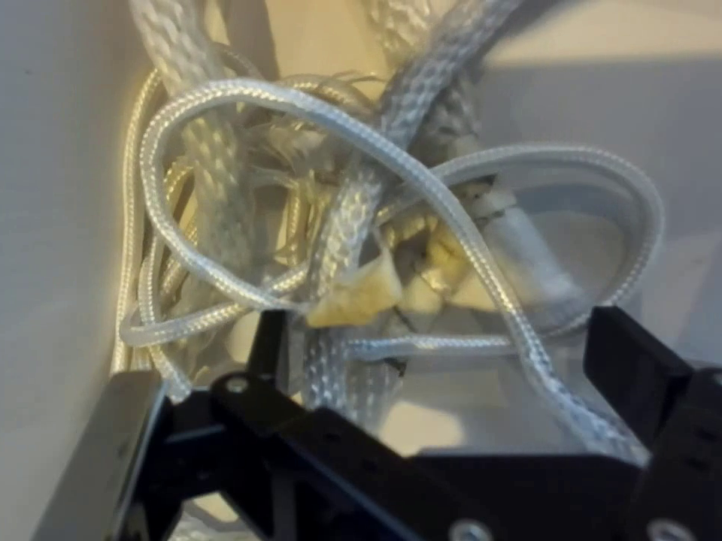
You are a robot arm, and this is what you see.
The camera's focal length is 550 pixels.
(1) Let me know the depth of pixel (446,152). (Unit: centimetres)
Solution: The camera is 17.3 centimetres from pixel (446,152).
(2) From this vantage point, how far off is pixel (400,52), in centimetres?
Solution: Maybe 17.6 centimetres.
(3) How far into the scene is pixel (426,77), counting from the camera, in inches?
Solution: I'd say 6.3 inches.
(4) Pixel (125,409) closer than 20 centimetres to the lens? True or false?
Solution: True
